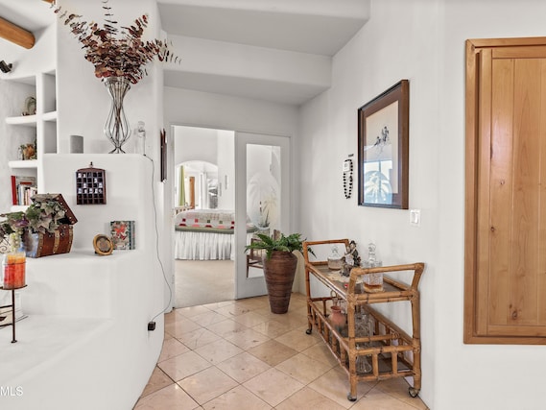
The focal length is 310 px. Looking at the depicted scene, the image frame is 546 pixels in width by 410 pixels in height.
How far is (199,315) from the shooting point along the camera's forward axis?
11.1ft

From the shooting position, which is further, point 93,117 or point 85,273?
point 93,117

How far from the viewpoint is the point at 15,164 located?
289 centimetres

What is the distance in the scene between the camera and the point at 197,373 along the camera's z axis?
2241mm

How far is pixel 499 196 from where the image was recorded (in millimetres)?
1853

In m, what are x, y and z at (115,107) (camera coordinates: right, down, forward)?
(-1.09, -0.68, 2.10)

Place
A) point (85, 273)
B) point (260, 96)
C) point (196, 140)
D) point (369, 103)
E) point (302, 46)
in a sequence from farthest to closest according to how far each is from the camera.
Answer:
point (196, 140) > point (260, 96) > point (302, 46) > point (369, 103) > point (85, 273)

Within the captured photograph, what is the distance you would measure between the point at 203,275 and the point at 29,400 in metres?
3.94

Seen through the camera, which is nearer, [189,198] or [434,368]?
[434,368]

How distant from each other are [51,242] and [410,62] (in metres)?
2.53

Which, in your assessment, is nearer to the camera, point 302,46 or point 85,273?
point 85,273

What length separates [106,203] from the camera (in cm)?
198

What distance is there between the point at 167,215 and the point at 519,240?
3.04m

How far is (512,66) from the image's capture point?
6.02 feet

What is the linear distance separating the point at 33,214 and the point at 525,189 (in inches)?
109

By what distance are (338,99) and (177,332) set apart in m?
2.86

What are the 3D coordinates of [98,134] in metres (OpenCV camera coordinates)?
(-1.30, -0.52, 2.24)

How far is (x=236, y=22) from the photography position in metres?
2.78

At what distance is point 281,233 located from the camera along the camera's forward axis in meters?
3.96

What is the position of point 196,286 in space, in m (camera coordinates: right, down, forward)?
(-1.11, 1.17, 4.39)

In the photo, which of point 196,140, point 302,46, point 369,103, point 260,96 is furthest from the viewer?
point 196,140

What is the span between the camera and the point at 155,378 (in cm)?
216

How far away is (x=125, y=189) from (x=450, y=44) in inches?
86.2
